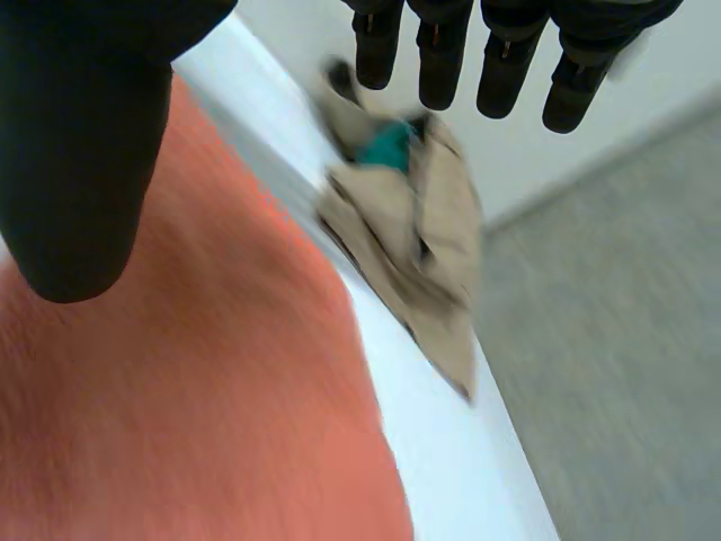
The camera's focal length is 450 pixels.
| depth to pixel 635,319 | 63.8 centimetres. |
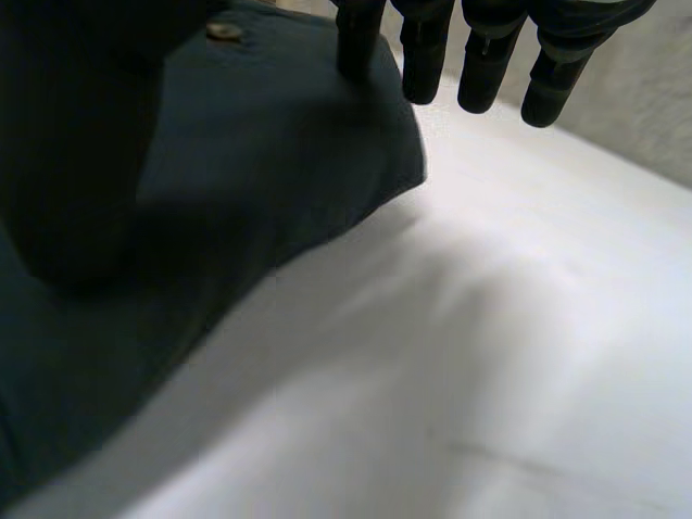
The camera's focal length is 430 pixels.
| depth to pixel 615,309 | 23.9 centimetres. |
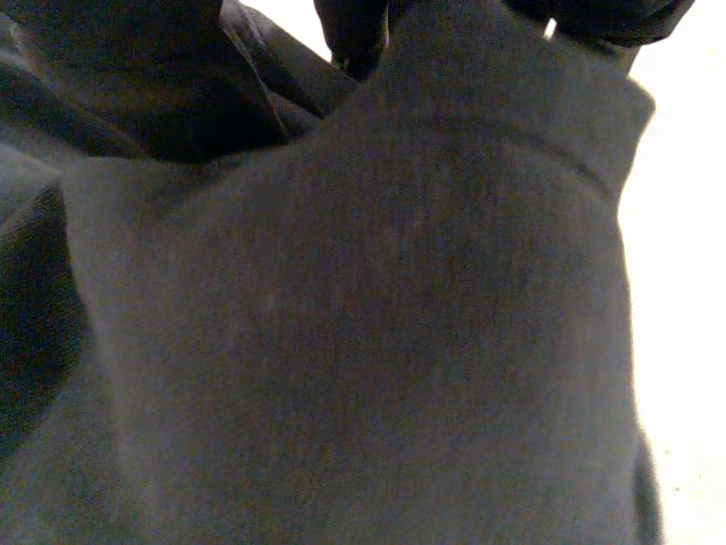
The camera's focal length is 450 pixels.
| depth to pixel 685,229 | 48.4 centimetres. |
